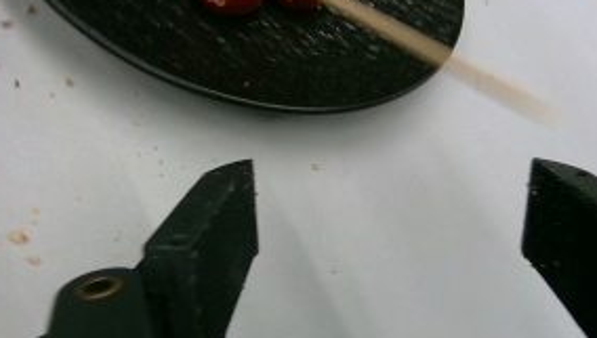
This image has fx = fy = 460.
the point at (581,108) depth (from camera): 0.26 m
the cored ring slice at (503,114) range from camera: Not in view
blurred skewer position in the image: (379,22)
